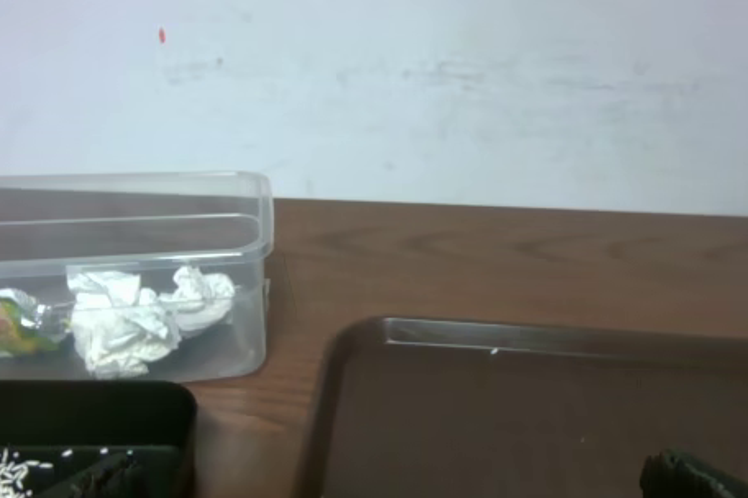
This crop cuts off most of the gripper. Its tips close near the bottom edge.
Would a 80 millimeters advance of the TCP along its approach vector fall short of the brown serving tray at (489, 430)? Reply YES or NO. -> YES.
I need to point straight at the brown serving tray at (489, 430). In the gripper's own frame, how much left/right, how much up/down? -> 5.9 centimeters right, 14.4 centimeters down.
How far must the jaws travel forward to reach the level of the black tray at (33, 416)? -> 15.8 centimeters.
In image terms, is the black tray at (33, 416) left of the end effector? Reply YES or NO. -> YES.
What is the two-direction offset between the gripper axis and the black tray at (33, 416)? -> 19.6 centimeters left, 11.6 centimeters down.
